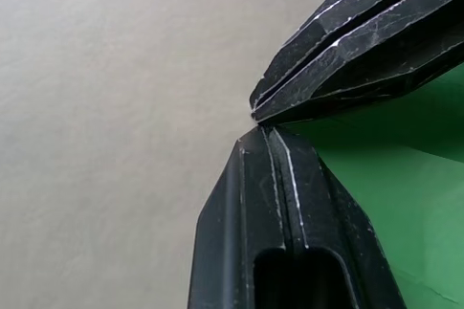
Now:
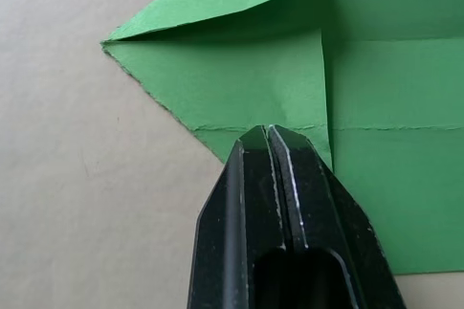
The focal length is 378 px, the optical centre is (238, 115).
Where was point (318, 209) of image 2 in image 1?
on the gripper
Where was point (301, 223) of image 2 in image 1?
on the gripper
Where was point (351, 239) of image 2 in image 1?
on the gripper
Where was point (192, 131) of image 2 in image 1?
hidden
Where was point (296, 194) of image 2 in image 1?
on the gripper
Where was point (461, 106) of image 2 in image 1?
out of view
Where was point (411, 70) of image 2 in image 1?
out of view
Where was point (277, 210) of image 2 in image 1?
on the gripper
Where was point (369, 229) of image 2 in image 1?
on the gripper
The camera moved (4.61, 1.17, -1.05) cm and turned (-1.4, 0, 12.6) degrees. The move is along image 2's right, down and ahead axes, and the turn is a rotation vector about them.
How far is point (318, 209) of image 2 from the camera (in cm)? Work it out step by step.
Match in image 1: it moves with the camera, so can't triangulate
Depth by eye ≈ 6.3 cm
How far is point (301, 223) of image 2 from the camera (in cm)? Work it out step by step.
Match in image 1: it moves with the camera, so can't triangulate
Depth by eye ≈ 6.1 cm
